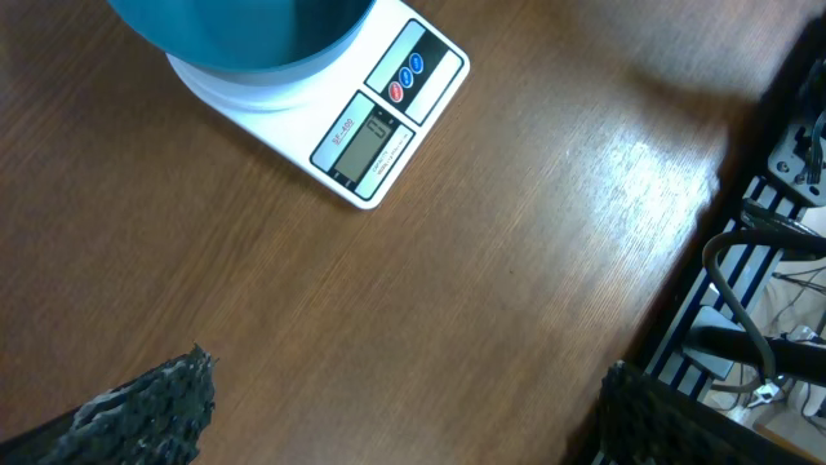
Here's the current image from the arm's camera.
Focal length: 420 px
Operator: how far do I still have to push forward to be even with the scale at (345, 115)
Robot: The scale at (345, 115) is 10.0 inches ahead.
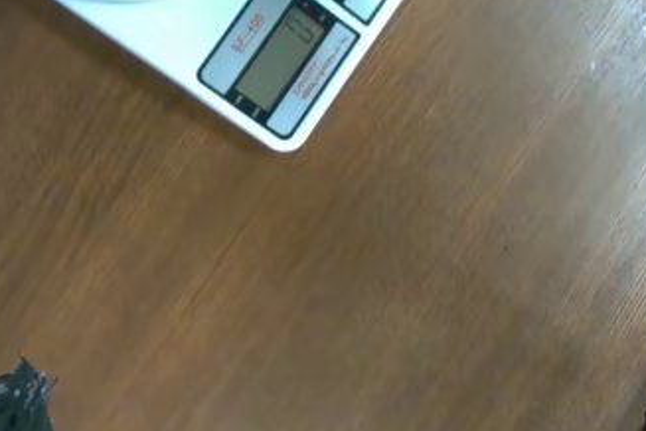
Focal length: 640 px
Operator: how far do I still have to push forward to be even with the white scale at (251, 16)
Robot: The white scale at (251, 16) is 10.0 inches ahead.
